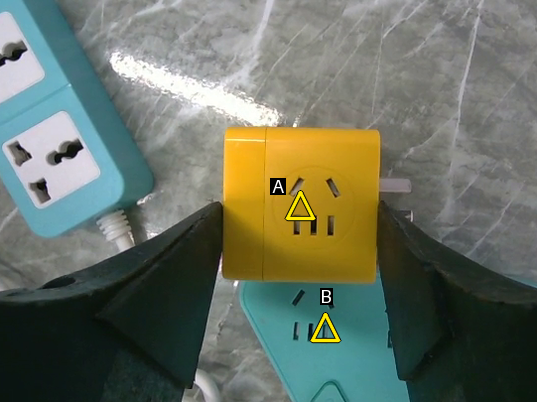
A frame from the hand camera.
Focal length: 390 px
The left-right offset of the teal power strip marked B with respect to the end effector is 0.011 meters right.
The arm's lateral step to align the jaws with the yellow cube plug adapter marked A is 0.001 meters right.
